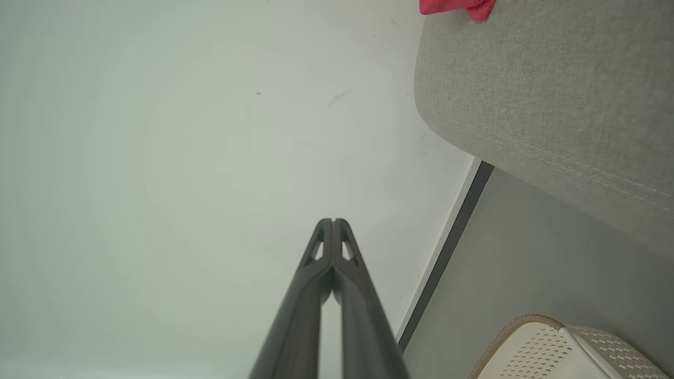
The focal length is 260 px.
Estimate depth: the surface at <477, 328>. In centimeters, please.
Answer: 64.8 centimeters
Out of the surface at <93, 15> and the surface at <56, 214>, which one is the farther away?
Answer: the surface at <56, 214>
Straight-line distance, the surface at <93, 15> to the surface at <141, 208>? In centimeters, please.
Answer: 39.6 centimeters
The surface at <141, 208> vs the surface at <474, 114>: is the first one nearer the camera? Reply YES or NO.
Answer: NO
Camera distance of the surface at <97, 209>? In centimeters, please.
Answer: 60.4 centimeters
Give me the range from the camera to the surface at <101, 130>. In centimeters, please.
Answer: 52.8 centimeters
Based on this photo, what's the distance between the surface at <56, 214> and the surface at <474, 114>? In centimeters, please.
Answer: 89.5 centimeters
